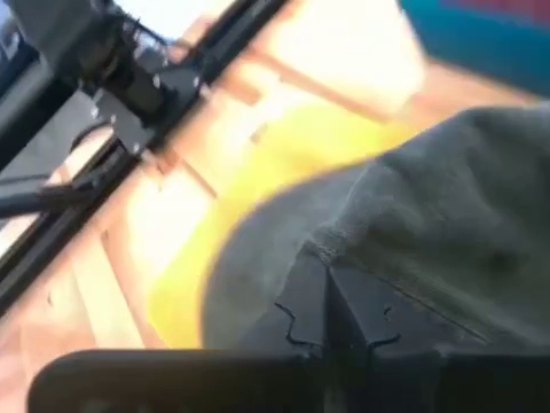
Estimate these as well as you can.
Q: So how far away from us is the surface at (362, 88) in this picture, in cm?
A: Around 34.0 centimetres.
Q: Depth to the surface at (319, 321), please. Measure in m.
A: Around 0.066 metres.
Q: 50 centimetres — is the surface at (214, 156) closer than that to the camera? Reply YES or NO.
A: YES.
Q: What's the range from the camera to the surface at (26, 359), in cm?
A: Around 41.0 centimetres.
